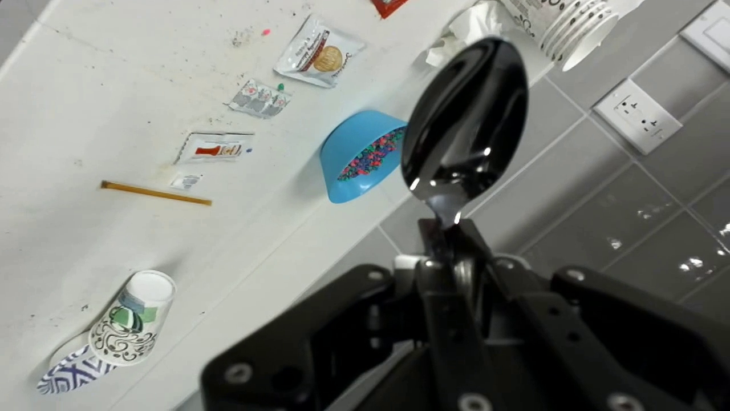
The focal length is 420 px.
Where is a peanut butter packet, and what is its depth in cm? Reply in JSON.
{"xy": [323, 47], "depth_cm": 43.6}
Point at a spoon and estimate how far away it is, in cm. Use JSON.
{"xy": [470, 112], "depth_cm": 15.0}
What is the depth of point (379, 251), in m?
0.919
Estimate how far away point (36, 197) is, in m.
0.360
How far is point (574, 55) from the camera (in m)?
0.544
